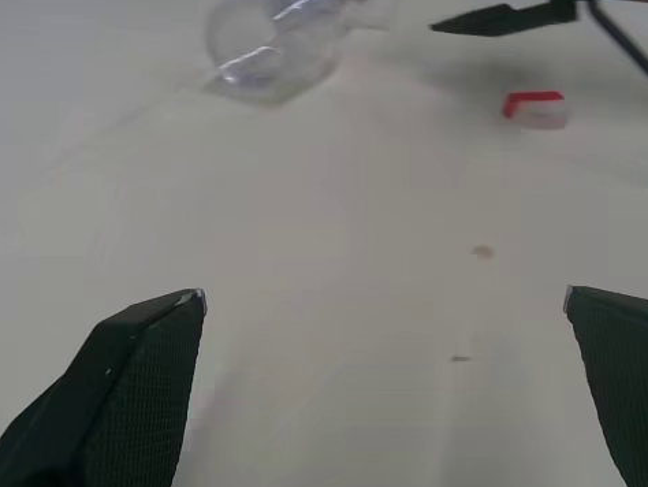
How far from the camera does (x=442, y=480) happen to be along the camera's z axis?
0.160m

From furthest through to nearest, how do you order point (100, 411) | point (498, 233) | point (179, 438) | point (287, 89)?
point (287, 89)
point (498, 233)
point (179, 438)
point (100, 411)

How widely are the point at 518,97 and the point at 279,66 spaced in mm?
158

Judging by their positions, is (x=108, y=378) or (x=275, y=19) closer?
(x=108, y=378)

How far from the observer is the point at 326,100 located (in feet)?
1.239

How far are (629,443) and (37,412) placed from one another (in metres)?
0.081

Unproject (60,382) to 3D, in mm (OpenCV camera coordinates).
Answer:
(-32, 17, 67)

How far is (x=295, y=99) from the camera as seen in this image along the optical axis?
0.380 m

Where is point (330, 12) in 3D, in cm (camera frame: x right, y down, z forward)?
(0.5, -15.5, 36.7)

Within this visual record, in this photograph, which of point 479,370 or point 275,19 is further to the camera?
point 275,19

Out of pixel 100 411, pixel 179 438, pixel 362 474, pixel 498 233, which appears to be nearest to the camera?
pixel 100 411

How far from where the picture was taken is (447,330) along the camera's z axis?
0.210m

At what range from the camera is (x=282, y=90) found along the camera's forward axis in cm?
39.1

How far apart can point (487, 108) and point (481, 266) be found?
0.154 meters

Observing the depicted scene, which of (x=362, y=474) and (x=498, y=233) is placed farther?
(x=498, y=233)

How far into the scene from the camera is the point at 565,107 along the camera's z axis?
1.153 ft

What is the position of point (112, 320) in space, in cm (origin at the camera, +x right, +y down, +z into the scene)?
(-3.0, 1.1, 8.0)

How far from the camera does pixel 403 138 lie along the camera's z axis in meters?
0.334

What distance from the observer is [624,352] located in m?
0.080

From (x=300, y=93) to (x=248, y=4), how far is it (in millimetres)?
73

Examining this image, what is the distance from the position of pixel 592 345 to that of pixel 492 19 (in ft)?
0.932

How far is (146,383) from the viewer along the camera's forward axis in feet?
0.245
